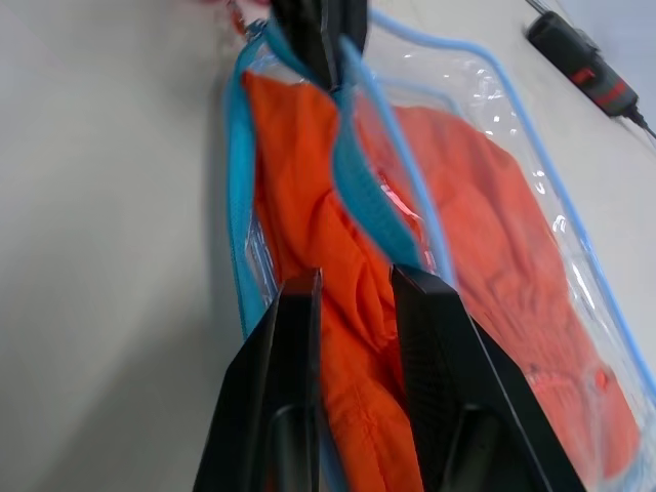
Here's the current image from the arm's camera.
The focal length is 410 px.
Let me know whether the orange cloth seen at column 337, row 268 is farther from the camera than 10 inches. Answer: no
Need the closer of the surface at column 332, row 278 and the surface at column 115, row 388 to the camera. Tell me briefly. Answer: The surface at column 115, row 388.
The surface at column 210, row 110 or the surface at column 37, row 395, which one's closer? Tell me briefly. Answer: The surface at column 37, row 395 is closest.
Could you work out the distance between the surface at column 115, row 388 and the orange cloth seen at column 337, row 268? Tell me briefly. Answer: It comes to 3.0 inches.
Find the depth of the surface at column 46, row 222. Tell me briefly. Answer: Around 4.8 inches.
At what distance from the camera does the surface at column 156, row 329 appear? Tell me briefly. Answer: It's roughly 4.9 inches from the lens.
